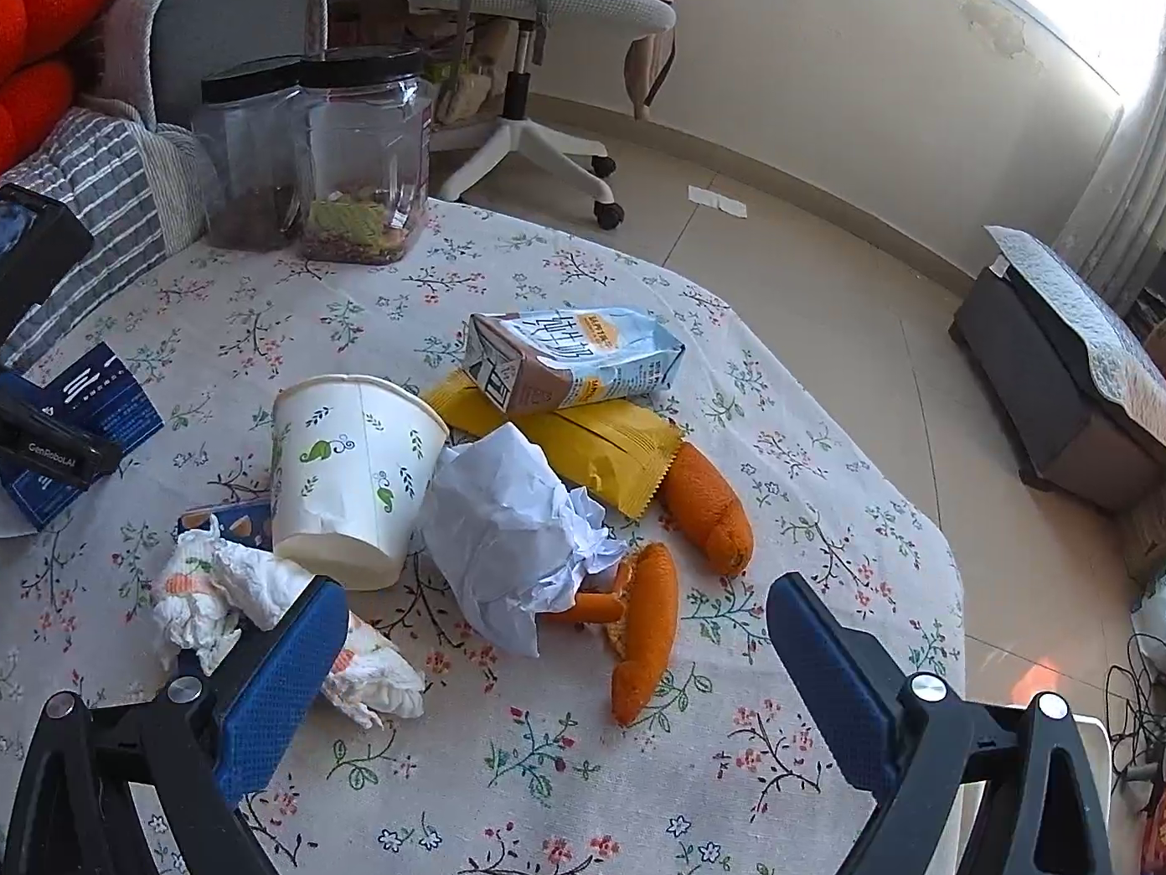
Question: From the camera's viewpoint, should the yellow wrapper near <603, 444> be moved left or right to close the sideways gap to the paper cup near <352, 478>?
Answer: left

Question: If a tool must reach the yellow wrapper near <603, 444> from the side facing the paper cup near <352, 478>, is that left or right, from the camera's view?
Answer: left

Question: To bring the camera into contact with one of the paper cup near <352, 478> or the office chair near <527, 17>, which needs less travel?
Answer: the paper cup

